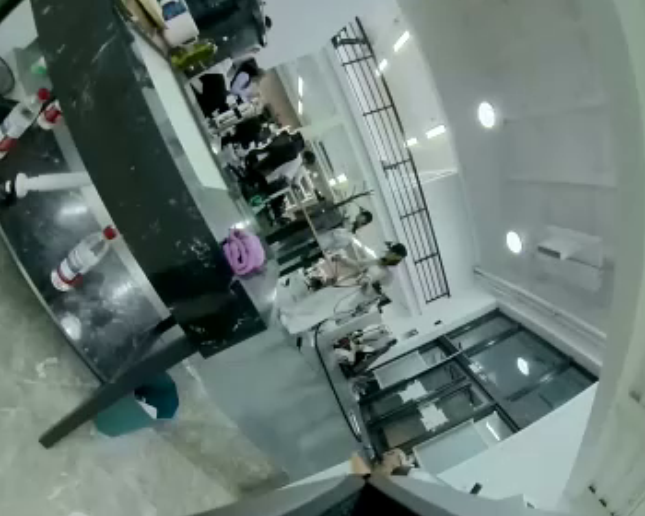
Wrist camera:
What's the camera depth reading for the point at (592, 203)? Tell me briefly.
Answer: The depth of the point at (592, 203) is 3.76 metres.
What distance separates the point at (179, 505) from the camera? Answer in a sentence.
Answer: The point at (179, 505) appears at a camera distance of 0.80 metres.
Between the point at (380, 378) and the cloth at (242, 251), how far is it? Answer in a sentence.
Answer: The straight-line distance between the cloth at (242, 251) and the point at (380, 378) is 6.18 metres.
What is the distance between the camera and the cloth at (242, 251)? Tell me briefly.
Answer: The depth of the cloth at (242, 251) is 0.48 metres.
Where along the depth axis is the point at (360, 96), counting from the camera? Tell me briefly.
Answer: The depth of the point at (360, 96) is 5.80 metres.
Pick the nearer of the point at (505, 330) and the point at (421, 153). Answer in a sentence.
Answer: Between the point at (505, 330) and the point at (421, 153), the one more in the foreground is the point at (505, 330).
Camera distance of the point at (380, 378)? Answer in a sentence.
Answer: The estimated depth of the point at (380, 378) from the camera is 5.83 metres.
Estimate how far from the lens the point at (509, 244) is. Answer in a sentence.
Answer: Measured from the camera, the point at (509, 244) is 5.84 metres away.
